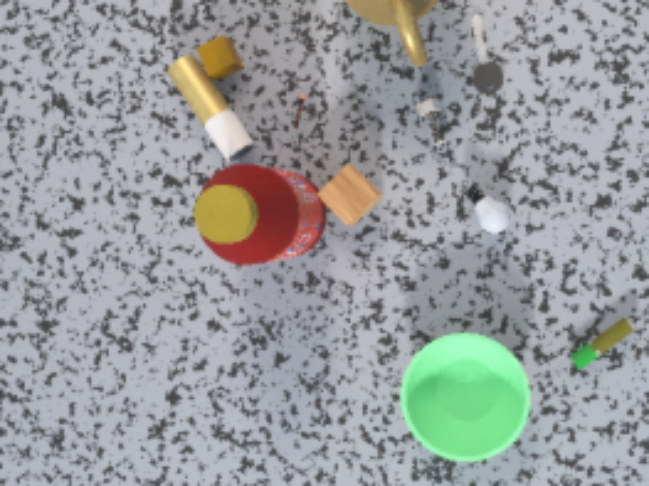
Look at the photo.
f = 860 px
Query: Depth comparison between the bolt near (433,117) and the surface at (255,196): which is farther?
Result: The bolt near (433,117)
Query: Depth comparison between the bottle near (260,213) and the surface at (349,250): which is farther?
Result: The surface at (349,250)
Query: What's the depth of the bulb near (487,210) in this frame? I need it in m.
Result: 0.525 m
Query: How far are the bottle near (260,213) and the battery near (603,341) from each other? I need it in m.
Result: 0.226 m
Query: Estimate the camera's range to the cube near (349,193). I need it in m.
Result: 0.535 m
